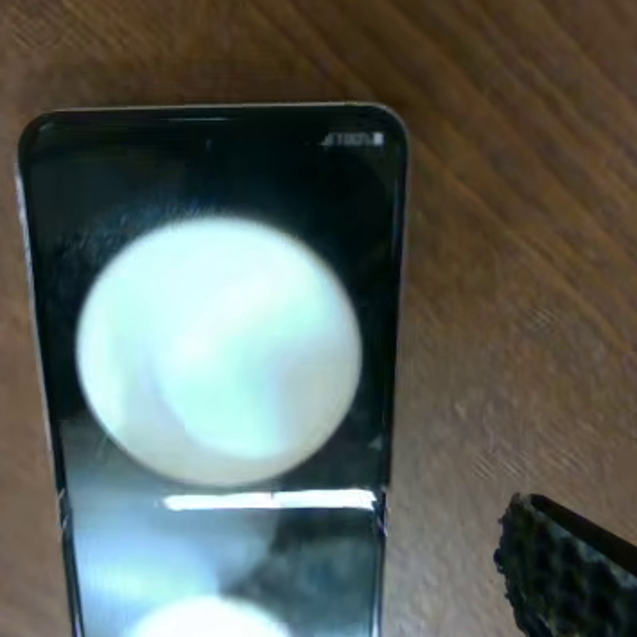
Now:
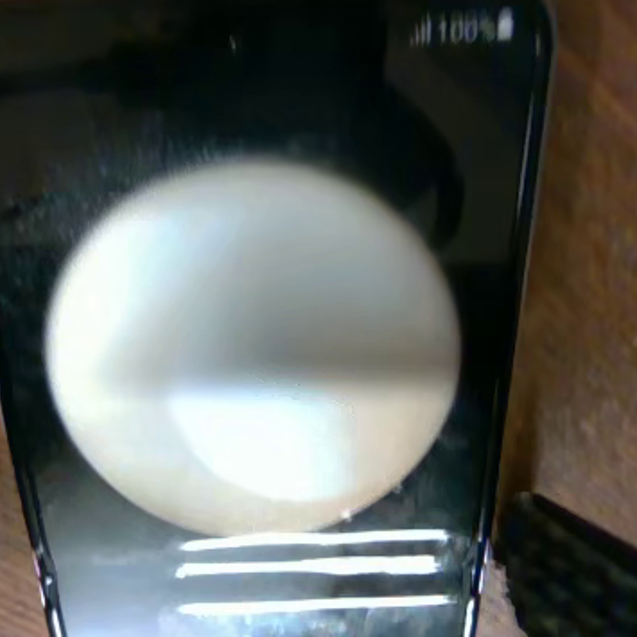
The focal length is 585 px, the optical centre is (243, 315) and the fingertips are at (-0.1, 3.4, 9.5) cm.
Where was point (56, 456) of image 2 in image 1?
[77, 421]
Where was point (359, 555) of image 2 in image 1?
[295, 501]
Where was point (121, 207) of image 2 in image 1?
[133, 244]
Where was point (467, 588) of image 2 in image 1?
[375, 532]
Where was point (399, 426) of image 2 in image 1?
[320, 404]
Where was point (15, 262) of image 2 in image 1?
[60, 279]
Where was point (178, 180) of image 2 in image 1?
[172, 227]
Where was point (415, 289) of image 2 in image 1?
[328, 303]
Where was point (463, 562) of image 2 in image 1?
[371, 509]
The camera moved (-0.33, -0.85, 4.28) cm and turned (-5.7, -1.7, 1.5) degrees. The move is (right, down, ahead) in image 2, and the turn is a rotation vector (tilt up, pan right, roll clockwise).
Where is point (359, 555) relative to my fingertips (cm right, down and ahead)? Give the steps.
Match in image 1: (295, 501)
Lens distortion: small
With the camera's turn undone = (295, 501) rotated by (5.7, 1.7, -1.5) degrees = (315, 438)
Shift in y = 438 - 555 = -117 px
Pixels from centre = 438 - 315 = 123 px
Depth = (focal length · move down - pixels from centre · move ahead) / shift = (585 · (-0.85) - 123 · 4.28) / (-117) = (-497.25 - 526.44) / (-117) = -1023.69 / (-117) = 8.7 cm
Right of the camera = (x - centre x) · depth / focal length = (359 - 243) · 8.7 / 585 = 1.7 cm
Down from the camera = (y - centre y) · depth / focal length = (555 - 315) · 8.7 / 585 = 3.6 cm
Offset = (right, down, depth) - fingertips = (1.7, 3.6, 8.7) - (-0.1, 3.4, 9.5) = (1.8, 0.2, -0.8) cm
Between the fingers? yes
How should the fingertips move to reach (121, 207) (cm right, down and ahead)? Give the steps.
Match in image 1: (133, 244)
Lens distortion: small
With the camera's turn undone = (133, 244) rotated by (5.7, 1.7, -1.5) degrees = (147, 187)
Shift in x = 147 - 121 = 26 px
Pixels from centre = 147 - 243 = -96 px
Depth = (focal length · move right - pixels from centre · move ahead) / shift = (585 · (-0.33) - (-96) · 4.28) / 26 = (-193.05 - (-410.88)) / 26 = 217.83 / 26 = 8.4 cm
Right of the camera = (x - centre x) · depth / focal length = (121 - 243) · 8.4 / 585 = -1.8 cm
Down from the camera = (y - centre y) · depth / focal length = (207 - 315) · 8.4 / 585 = -1.6 cm
Offset = (right, down, depth) - fingertips = (-1.8, -1.6, 8.4) - (-0.1, 3.4, 9.5) = (-1.7, -5.0, -1.1) cm
Between the fingers? no
